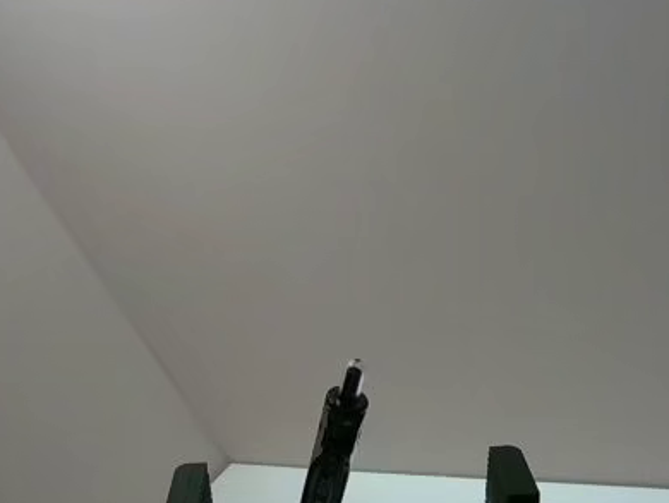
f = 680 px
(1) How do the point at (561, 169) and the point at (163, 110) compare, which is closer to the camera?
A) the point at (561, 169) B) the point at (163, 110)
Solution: A)
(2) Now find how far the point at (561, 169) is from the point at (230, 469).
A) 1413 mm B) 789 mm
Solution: B)
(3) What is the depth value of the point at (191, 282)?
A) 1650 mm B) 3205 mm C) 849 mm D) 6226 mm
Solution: C)
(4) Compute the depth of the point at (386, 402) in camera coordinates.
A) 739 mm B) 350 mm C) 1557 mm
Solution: A)
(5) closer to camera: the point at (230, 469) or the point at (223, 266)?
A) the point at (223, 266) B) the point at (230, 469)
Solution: A)
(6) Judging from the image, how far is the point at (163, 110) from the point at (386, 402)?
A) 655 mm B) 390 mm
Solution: B)
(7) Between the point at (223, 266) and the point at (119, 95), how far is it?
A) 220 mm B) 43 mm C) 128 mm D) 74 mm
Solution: A)
